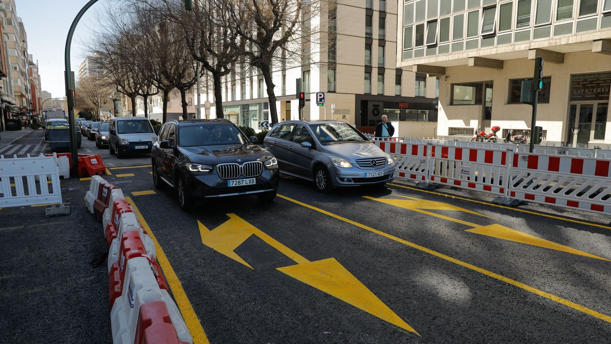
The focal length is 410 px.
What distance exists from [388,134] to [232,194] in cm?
777

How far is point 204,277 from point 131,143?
14436mm

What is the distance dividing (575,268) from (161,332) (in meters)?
4.83

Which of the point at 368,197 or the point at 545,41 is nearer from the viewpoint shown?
the point at 368,197

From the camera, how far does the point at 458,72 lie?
2652 cm

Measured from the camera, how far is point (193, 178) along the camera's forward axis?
23.6 feet

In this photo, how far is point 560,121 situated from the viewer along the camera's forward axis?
21047 millimetres

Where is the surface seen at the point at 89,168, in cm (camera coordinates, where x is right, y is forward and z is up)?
(-658, 1237, 11)

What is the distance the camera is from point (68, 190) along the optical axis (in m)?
10.2

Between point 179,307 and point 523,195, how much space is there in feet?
23.7

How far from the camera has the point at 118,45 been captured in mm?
30719

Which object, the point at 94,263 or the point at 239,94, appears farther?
the point at 239,94

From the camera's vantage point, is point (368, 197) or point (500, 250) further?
point (368, 197)

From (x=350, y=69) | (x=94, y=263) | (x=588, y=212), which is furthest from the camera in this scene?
(x=350, y=69)

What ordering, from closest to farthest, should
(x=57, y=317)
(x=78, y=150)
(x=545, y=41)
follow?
1. (x=57, y=317)
2. (x=545, y=41)
3. (x=78, y=150)

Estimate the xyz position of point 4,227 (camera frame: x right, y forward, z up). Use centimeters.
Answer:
(-503, 680, -92)

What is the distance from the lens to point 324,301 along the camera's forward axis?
4047mm

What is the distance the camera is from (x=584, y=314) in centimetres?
378

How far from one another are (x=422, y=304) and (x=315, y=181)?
19.6 ft

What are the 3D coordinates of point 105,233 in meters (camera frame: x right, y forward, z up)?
(-2.89, 5.87, -0.89)

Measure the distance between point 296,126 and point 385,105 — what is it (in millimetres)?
35544

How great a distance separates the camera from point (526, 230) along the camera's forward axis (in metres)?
6.58

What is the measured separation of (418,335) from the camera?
11.2 ft
